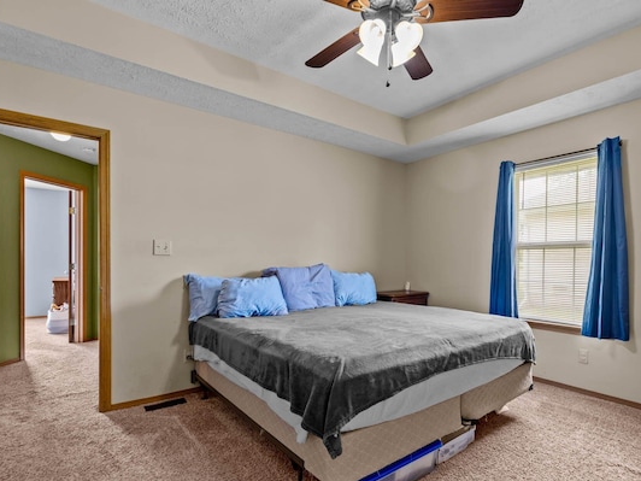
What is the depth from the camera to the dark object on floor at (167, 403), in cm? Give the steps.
Edge pixels: (143, 409), (186, 400)
Physical span across the line of sight ≈ 33.3 cm
Span in the image = √((186 − 143)² + (409 − 400)²) = 44 px
Focal length ≈ 360 px
Depth = focal length × physical span ÷ span in the image = 360 × 33.3 ÷ 44 = 272.5 cm
